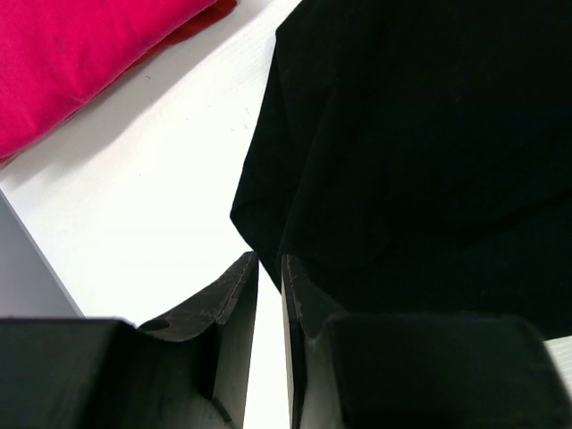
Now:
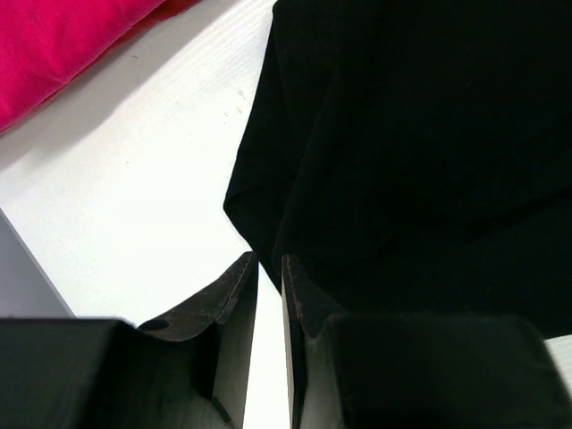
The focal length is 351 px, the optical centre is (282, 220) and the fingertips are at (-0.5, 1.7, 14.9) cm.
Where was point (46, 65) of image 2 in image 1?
[69, 87]
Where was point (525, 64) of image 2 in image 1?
[511, 81]
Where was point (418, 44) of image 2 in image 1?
[410, 64]
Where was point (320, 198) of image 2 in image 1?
[321, 207]
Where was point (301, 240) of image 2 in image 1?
[304, 248]
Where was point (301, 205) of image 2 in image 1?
[303, 214]
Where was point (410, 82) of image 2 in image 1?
[404, 99]
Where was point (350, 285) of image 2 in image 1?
[351, 290]
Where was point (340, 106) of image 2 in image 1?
[339, 122]
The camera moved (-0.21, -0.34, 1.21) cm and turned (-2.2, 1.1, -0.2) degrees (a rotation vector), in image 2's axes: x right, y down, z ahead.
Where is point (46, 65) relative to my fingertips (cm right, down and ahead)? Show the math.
In image 1: (69, 87)
Lens distortion: small, but the shift is too small to rely on once the turn is undone
Depth by eye ≈ 18.1 cm
Right of the camera ≈ -12.4 cm
Down from the camera ≈ -8.1 cm
Offset = (right, down, depth) - fingertips = (-12.4, -8.1, 18.1) - (-0.5, 1.7, 14.9) = (-11.9, -9.8, 3.2) cm
Would the fingertips close on that exact spot? no
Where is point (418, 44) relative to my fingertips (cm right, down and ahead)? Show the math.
In image 1: (410, 64)
Lens distortion: small
Corrected for the turn = (410, 64) rotated by (2.2, -1.1, 0.2) degrees = (405, 49)
Parallax in x = 405 - 418 = -13 px
Pixels from centre = 405 - 282 = 123 px
Depth = (focal length × move right - pixels from centre × move ahead) / parallax = (351 × (-0.21) - 123 × 1.21) / (-13) = (-73.71 - 148.83) / (-13) = -222.54 / (-13) = 17.1 cm
Right of the camera ≈ 6.8 cm
Down from the camera ≈ -8.6 cm
Offset = (right, down, depth) - fingertips = (6.8, -8.6, 17.1) - (-0.5, 1.7, 14.9) = (7.3, -10.3, 2.2) cm
Would the fingertips close on that exact spot? no
